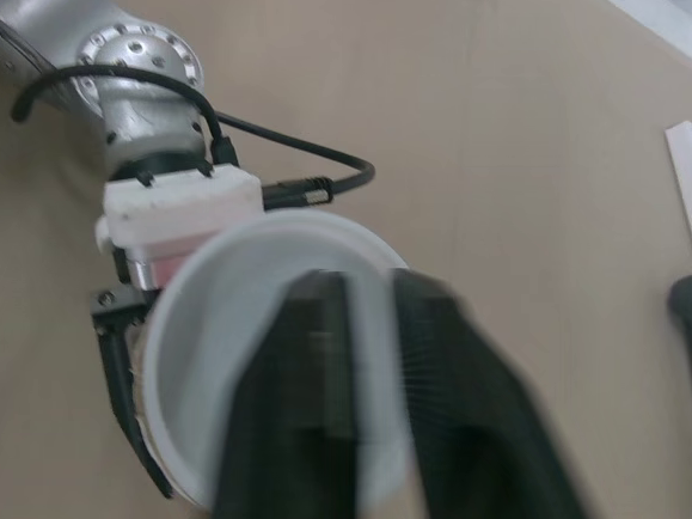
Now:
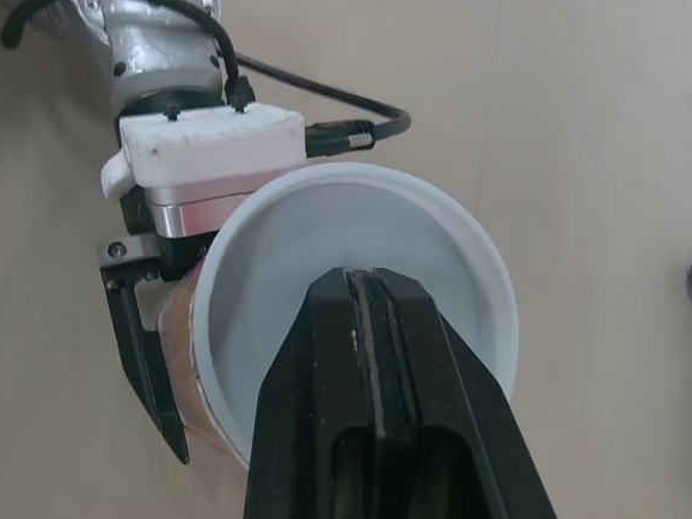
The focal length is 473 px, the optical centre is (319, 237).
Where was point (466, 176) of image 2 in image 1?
[442, 216]
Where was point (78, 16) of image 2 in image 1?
[77, 94]
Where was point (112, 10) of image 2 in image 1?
[106, 87]
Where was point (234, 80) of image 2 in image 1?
[218, 141]
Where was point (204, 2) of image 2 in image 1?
[188, 75]
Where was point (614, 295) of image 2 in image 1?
[592, 322]
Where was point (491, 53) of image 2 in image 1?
[460, 102]
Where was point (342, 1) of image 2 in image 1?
[319, 63]
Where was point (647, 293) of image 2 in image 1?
[624, 319]
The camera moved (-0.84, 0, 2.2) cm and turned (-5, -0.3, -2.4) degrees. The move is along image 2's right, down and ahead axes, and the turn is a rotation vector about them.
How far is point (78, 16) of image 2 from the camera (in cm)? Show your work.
Match in image 1: (77, 94)
Lens distortion: small
With the camera's turn undone = (77, 94) rotated by (5, 0.3, 2.4) degrees = (80, 38)
Disparity in y = 38 - 16 = 22 px
Pixels from centre = 38 - 237 = -199 px
Depth = (focal length * move down - pixels from centre * move ahead) / disparity = (473 * 0 - (-199) * 2.2) / 22 = (0 - (-437.8)) / 22 = 437.8 / 22 = 19.9 cm
